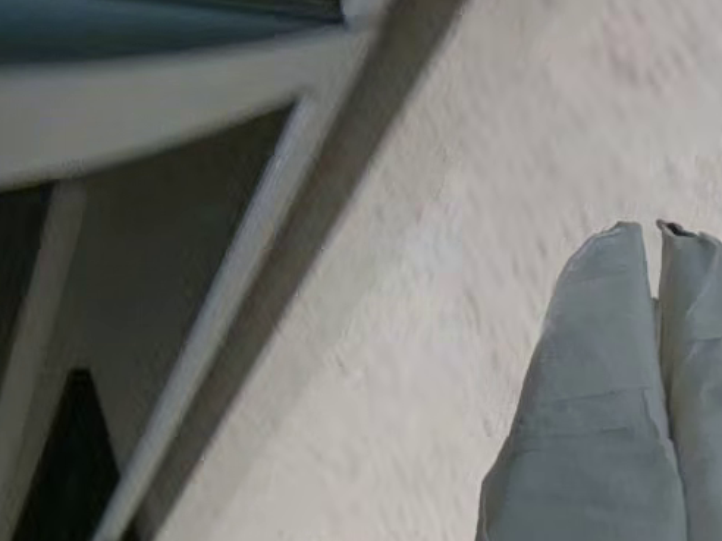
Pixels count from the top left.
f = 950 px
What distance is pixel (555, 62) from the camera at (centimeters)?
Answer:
19.5
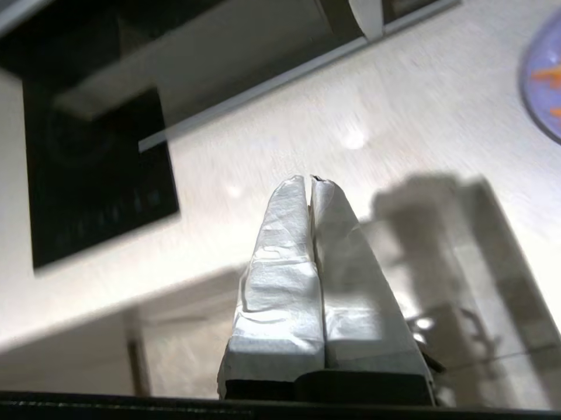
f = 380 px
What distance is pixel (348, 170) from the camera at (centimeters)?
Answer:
47.9
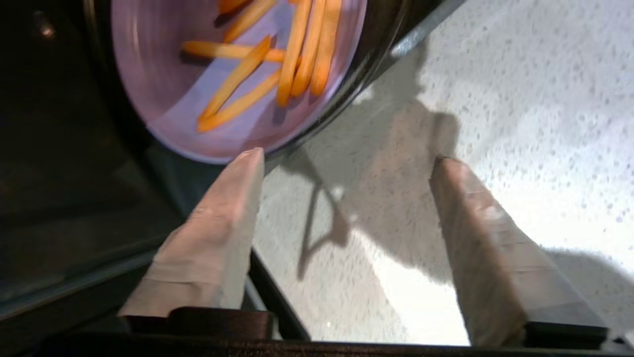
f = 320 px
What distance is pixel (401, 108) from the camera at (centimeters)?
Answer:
24.8
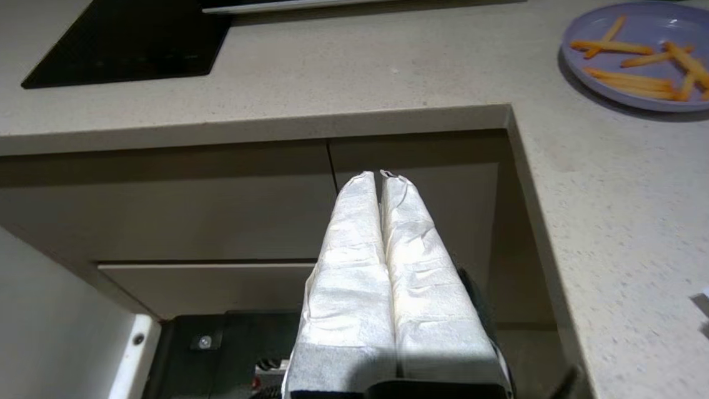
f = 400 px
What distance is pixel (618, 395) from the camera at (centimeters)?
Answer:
28.1
